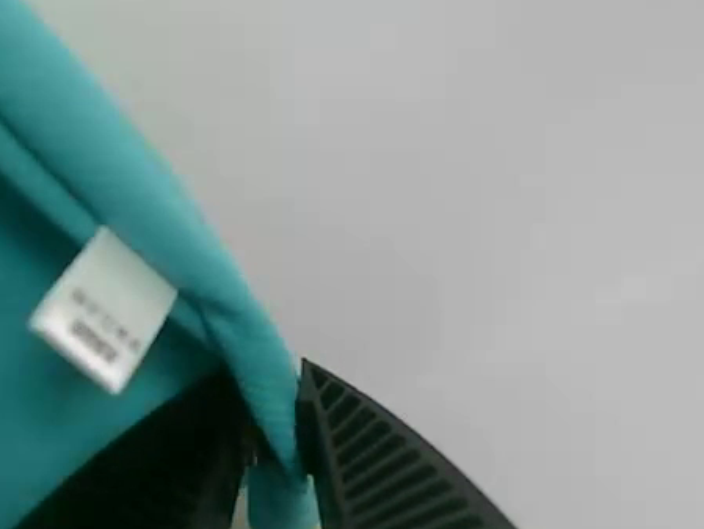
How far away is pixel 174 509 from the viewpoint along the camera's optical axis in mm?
91

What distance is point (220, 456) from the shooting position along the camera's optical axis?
104 millimetres

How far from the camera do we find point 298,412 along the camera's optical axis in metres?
0.121

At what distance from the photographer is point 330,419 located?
0.113 metres

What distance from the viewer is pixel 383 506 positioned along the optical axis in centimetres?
9.3

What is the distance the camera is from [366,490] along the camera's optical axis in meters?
0.096

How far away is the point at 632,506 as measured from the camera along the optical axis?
1.311 ft

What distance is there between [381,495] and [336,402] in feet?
0.080

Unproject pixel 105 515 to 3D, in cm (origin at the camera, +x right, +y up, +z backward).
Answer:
(-3.1, -3.1, -8.8)

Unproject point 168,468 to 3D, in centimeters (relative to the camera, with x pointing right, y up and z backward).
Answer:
(-2.6, -2.8, -9.9)

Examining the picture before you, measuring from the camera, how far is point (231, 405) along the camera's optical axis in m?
0.117

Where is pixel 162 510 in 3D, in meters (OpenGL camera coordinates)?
(-0.024, -0.031, -0.090)

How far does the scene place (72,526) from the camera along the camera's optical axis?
8.6 cm
